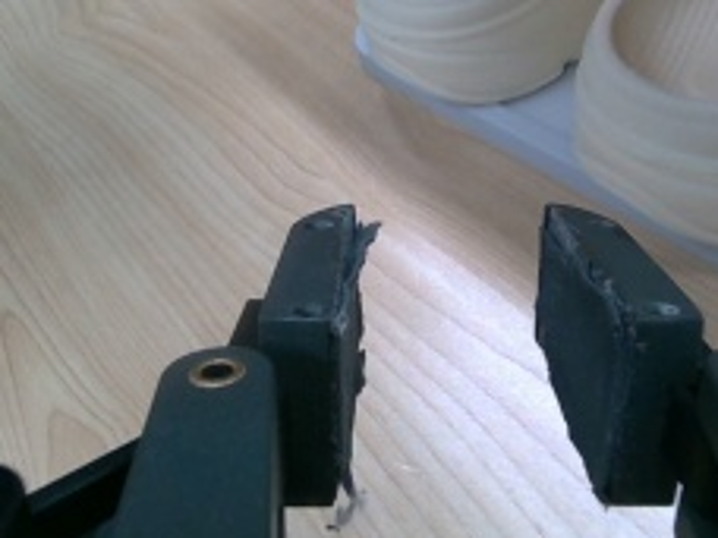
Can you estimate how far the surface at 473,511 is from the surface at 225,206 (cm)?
About 15.5 cm.
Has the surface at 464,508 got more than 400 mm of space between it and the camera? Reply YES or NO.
NO.
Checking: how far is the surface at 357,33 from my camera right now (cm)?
About 30.0 cm.
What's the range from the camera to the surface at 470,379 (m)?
About 0.209 m.
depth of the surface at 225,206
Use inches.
About 11.0 in.
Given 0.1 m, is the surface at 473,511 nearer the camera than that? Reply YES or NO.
NO.
